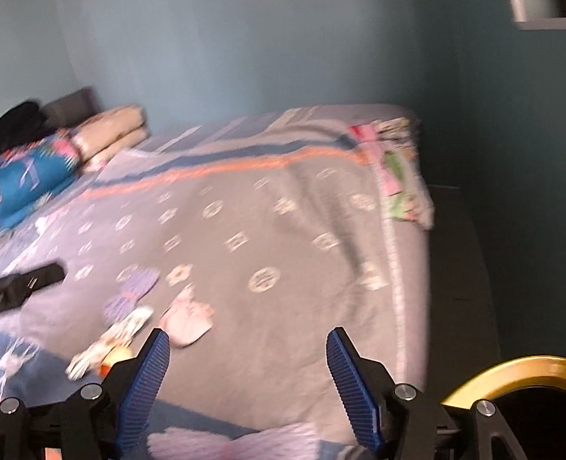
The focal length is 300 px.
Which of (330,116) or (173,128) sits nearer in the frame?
(330,116)

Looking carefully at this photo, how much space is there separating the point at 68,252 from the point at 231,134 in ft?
3.151

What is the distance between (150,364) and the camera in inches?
3.47

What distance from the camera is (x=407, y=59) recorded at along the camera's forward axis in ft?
4.091

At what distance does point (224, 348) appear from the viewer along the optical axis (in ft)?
1.115

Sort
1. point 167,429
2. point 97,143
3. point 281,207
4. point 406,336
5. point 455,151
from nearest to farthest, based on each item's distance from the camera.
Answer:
point 167,429, point 406,336, point 281,207, point 455,151, point 97,143

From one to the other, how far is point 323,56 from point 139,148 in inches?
49.54

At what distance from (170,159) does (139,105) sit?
4.522 ft

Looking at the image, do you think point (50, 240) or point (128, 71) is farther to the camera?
point (128, 71)

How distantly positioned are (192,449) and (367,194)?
1.580 ft

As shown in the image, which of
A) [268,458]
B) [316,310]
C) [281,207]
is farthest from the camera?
[281,207]

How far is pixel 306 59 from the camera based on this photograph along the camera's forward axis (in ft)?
4.722

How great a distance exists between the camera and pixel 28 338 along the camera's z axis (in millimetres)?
390

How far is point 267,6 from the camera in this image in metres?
1.308

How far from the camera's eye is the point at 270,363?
310mm

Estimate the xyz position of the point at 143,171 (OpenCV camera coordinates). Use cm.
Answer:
(-50.4, -22.2, 99.5)

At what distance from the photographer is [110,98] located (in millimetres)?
1981

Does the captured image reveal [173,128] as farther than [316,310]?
Yes

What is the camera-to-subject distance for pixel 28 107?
113.9 centimetres

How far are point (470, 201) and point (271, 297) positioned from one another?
1.301 m

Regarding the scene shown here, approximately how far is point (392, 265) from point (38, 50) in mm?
2846

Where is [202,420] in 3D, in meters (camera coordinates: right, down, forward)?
(-0.079, 0.195, 0.253)

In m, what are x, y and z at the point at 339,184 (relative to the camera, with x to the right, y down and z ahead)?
(0.109, -0.088, 0.567)
